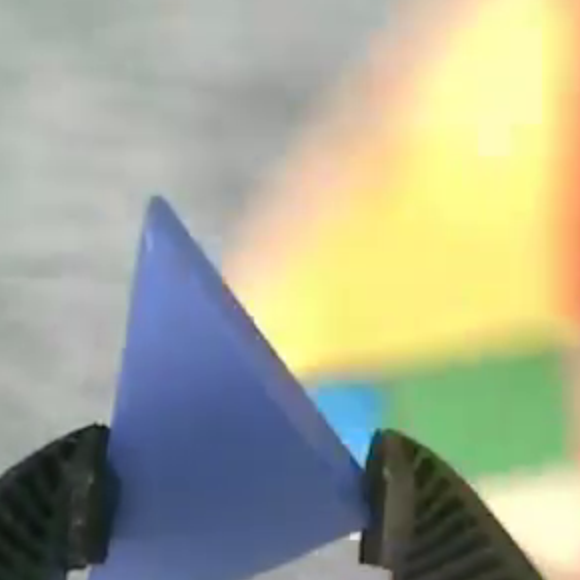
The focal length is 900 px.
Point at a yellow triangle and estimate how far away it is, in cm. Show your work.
Position in the image: (447, 257)
Opposite edges: (372, 127), (576, 285)
Size in pixels = √((576 − 372)² + (285 − 127)²) = 258 px
Real size ≈ 4.9 cm
Depth = focal length × real size / size in pixels = 900 × 4.9 / 258 = 17.1 cm
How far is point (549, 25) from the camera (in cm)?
15.0
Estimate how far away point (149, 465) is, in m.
0.12
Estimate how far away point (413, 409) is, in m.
0.18
